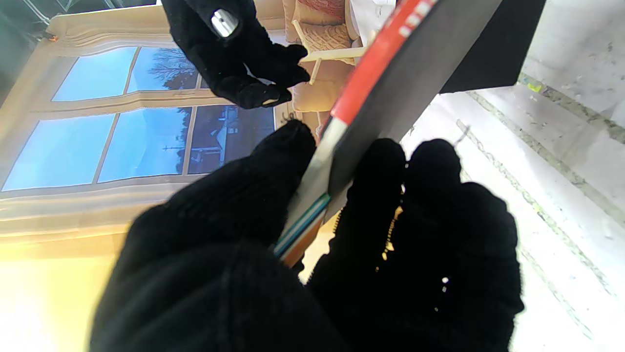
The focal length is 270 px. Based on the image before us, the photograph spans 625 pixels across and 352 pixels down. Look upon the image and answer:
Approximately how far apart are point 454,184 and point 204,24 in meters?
0.216

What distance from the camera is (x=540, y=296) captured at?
0.787 feet

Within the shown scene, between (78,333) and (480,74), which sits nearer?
(480,74)

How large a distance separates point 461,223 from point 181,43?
23.5 cm

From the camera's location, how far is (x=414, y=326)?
0.086m

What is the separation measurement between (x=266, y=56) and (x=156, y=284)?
23.3 centimetres

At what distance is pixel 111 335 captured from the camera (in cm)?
5.1

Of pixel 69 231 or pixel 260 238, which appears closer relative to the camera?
pixel 260 238

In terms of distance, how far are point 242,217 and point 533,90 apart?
0.272m

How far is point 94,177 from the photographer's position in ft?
2.025

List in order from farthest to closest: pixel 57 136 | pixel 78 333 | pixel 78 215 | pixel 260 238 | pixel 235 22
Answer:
1. pixel 57 136
2. pixel 78 215
3. pixel 78 333
4. pixel 235 22
5. pixel 260 238

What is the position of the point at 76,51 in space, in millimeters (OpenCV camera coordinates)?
(-773, -418, 864)

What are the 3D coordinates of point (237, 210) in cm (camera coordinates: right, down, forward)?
(-1.9, 0.8, 6.7)

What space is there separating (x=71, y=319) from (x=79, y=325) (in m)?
0.020

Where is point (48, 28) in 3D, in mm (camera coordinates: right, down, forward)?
(-911, -519, 902)

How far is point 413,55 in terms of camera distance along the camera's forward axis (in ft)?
0.278

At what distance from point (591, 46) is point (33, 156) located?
987 mm

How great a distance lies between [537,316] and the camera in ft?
0.812

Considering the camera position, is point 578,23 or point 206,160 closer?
point 578,23

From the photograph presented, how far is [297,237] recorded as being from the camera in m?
0.096

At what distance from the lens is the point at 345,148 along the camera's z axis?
0.287ft

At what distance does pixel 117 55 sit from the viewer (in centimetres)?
86.9

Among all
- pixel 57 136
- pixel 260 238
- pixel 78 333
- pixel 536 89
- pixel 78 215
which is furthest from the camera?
pixel 57 136
